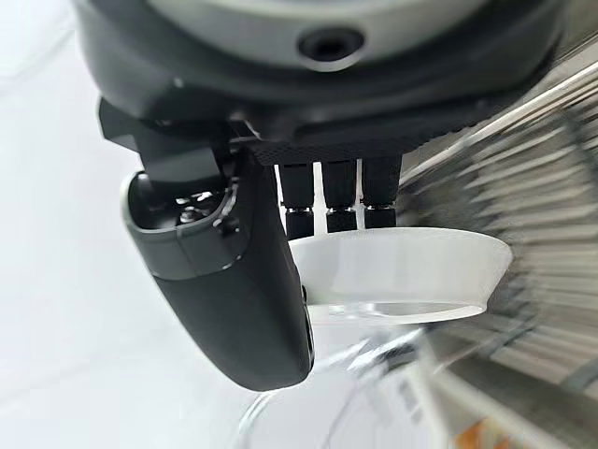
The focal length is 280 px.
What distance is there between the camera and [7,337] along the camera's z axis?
0.41 metres

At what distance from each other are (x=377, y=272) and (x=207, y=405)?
1.568ft

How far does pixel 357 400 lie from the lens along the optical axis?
0.51 meters

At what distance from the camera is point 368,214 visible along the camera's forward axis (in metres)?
0.14

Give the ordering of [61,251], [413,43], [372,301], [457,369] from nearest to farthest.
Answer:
[413,43]
[372,301]
[457,369]
[61,251]

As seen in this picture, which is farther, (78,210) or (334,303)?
(78,210)

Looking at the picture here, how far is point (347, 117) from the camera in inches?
1.97

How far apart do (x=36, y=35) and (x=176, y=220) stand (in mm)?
666

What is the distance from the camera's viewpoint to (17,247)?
0.42 meters

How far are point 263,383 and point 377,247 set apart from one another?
62mm

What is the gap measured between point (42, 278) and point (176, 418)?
0.984ft

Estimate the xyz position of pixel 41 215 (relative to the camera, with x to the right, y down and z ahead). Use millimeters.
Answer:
(-399, -26, 437)

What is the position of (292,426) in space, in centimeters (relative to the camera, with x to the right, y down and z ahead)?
(-1.1, 33.4, 48.9)

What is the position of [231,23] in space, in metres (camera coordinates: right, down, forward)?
(-0.009, -0.028, 0.038)

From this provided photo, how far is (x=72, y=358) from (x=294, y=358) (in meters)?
0.52

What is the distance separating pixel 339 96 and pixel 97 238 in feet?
1.73

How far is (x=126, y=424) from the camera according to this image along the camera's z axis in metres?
0.44

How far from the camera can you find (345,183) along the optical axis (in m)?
0.14

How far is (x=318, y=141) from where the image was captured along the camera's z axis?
0.200ft

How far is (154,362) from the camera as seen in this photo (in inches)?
17.96

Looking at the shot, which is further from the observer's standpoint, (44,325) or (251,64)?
(44,325)

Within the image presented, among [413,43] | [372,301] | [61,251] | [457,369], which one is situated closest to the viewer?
[413,43]

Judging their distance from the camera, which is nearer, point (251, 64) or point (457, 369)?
point (251, 64)
